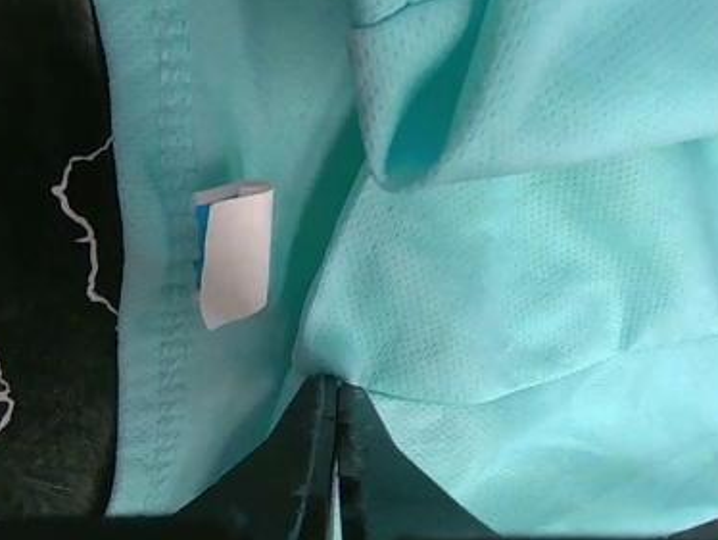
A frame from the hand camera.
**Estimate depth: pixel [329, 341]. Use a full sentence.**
From where the picture was taken, pixel [329, 341] is about 0.151 meters away.

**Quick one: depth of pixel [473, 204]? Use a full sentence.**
Pixel [473, 204] lies at roughly 0.155 meters from the camera.

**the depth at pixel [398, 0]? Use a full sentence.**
By my estimate, pixel [398, 0] is 0.102 meters from the camera.

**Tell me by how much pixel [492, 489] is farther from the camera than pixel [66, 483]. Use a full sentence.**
Measured from the camera, pixel [492, 489] sits behind pixel [66, 483] by 0.053 meters.

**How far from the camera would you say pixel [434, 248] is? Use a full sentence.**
From the viewpoint of this photo, pixel [434, 248] is 0.153 meters away.

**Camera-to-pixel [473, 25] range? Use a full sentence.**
Seen from the camera, pixel [473, 25] lies at a depth of 0.106 meters.

